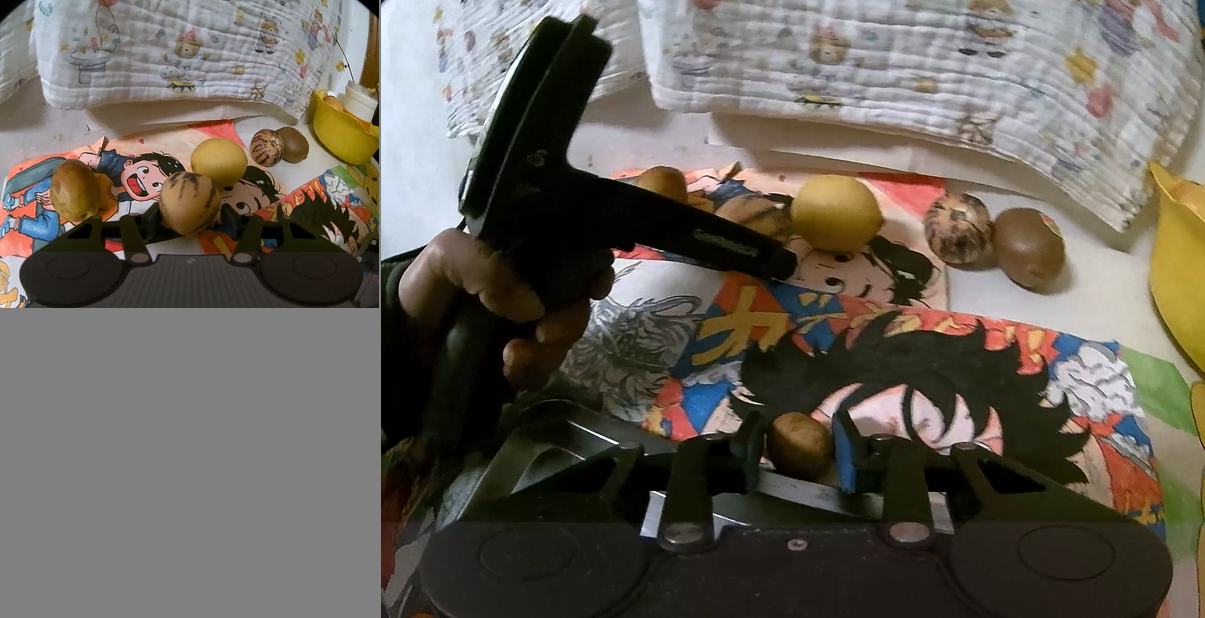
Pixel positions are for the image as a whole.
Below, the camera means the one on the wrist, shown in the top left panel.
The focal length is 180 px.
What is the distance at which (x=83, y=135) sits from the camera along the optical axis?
20.1 cm

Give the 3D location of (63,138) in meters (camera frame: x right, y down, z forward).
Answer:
(-0.172, -0.035, 0.190)

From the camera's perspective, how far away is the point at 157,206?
0.440 ft

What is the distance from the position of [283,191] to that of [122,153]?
0.215 m

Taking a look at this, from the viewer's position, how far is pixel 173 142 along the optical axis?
244mm

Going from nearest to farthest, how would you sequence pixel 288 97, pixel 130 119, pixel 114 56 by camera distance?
pixel 114 56 < pixel 130 119 < pixel 288 97

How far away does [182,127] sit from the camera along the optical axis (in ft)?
0.841

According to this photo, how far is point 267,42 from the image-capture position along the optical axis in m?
0.181

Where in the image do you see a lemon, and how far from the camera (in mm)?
[218, 161], 171 mm

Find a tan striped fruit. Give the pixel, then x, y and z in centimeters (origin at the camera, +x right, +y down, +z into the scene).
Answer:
(189, 201), at (-0.1, 2.7, 12.4)

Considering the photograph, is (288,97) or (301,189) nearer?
(301,189)

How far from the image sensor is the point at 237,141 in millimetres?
270

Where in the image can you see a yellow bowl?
[343, 140]

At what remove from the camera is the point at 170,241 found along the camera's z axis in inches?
5.53

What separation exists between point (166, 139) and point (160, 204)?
0.129 m

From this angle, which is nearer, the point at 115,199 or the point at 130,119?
the point at 115,199

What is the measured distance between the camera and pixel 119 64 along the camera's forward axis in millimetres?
121

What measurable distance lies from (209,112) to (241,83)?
62mm

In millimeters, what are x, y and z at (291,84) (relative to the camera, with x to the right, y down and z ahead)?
(168, -134, 238)

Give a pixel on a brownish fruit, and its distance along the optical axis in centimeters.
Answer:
[74, 189], 12.2 centimeters

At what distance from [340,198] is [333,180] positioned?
38 millimetres
